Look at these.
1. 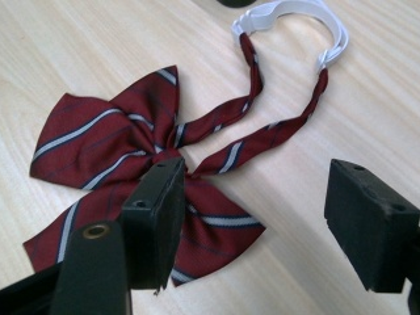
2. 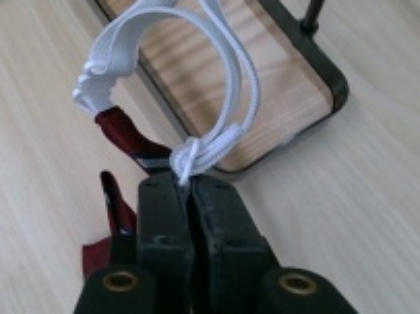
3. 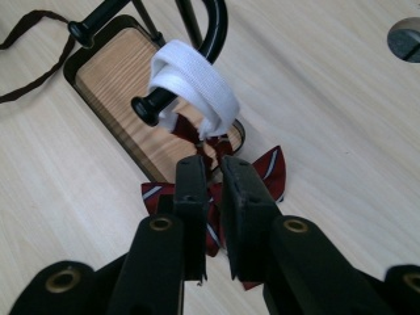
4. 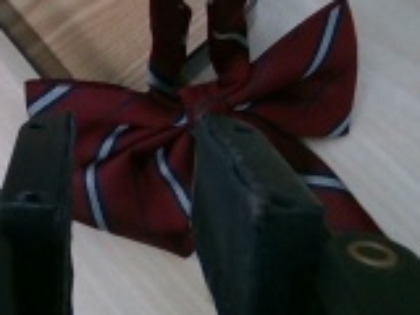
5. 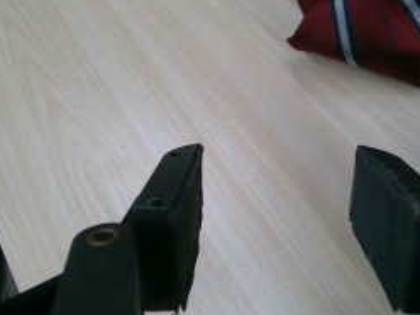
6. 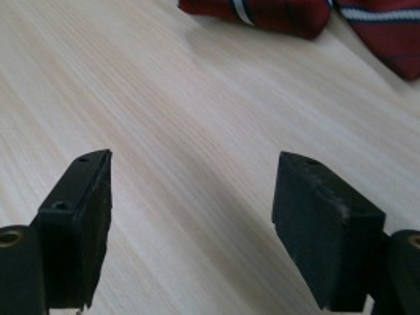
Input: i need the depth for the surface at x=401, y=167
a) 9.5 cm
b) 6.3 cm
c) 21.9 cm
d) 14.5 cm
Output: d)
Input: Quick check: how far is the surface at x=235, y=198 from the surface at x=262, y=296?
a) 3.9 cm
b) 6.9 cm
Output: a)
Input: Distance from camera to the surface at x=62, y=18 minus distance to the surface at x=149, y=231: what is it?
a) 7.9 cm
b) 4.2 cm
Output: b)
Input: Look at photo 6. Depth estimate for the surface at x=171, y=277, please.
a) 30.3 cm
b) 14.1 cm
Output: b)
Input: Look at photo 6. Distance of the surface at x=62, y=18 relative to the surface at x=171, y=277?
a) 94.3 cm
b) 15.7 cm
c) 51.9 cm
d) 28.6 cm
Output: b)
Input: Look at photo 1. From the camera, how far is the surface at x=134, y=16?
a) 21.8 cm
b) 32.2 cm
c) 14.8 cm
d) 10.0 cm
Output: a)
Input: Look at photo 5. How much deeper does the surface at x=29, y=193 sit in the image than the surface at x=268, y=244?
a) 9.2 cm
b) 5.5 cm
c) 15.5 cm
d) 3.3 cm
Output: b)
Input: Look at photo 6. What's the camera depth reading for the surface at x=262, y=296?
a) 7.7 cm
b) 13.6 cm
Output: b)
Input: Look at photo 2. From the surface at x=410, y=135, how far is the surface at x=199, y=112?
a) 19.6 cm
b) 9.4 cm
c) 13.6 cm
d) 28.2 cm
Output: c)
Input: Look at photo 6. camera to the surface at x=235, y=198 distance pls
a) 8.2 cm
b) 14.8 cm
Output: b)
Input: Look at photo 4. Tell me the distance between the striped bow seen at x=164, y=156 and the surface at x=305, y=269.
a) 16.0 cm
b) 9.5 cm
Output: a)
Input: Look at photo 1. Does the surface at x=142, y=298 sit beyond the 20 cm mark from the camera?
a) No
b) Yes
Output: a)
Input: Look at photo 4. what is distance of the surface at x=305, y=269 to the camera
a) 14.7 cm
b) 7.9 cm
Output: b)
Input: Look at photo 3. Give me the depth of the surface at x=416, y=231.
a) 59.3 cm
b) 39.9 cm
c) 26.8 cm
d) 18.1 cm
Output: c)
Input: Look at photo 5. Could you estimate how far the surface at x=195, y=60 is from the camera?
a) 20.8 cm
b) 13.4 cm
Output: a)
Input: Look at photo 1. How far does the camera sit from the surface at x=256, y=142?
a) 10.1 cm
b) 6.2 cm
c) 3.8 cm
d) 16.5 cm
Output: d)
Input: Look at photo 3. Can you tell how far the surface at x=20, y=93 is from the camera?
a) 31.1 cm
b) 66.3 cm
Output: a)
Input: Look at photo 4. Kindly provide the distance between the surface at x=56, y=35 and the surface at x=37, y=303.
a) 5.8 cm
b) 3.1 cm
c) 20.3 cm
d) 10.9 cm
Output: c)
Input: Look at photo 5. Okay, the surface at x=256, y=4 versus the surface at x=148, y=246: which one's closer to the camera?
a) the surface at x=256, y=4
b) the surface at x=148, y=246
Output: b)
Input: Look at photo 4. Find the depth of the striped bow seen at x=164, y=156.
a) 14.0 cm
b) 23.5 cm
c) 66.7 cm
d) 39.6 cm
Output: b)
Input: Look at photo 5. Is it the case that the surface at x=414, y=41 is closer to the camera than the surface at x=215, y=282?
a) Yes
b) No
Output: a)
